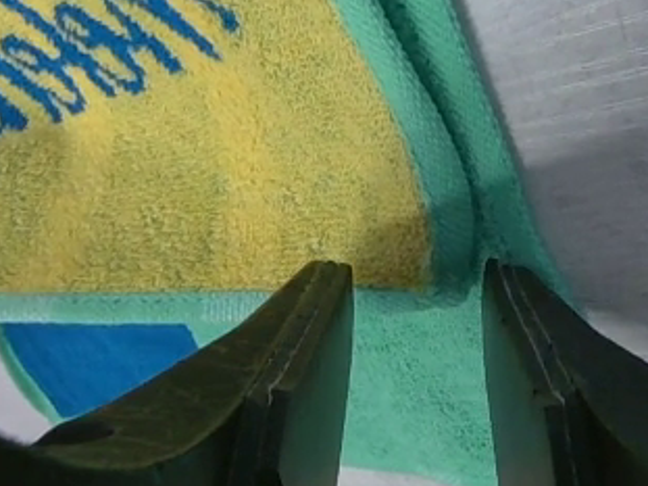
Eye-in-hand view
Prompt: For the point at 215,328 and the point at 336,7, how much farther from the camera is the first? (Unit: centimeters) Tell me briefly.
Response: Measured from the camera, the point at 215,328 sits behind the point at 336,7 by 9.0 centimetres.

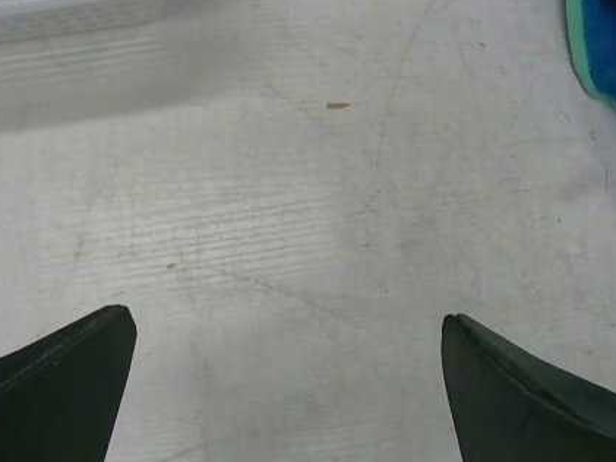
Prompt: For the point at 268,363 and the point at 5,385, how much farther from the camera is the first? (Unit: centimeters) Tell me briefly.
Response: Measured from the camera, the point at 268,363 sits behind the point at 5,385 by 20.6 centimetres.

